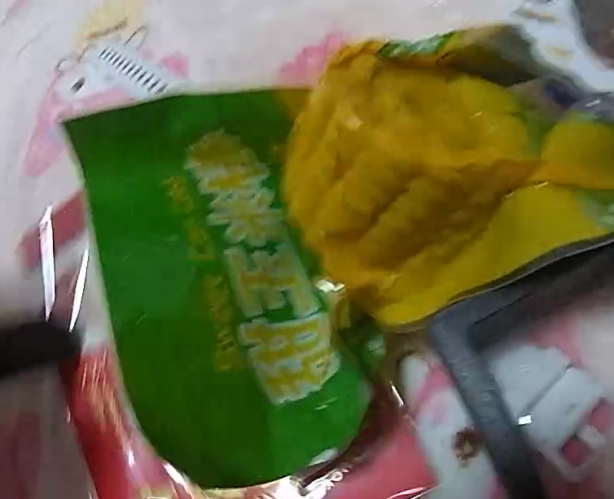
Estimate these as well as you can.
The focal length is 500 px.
please estimate depth for the surface at x=1, y=159
Round it. Say it as you would aloud.
twenty-one centimetres

Report the depth difference of the surface at x=194, y=37 with respect to the surface at x=561, y=337. Round it. Say it as you would aloud.
nine centimetres

is there a corn packet here
yep

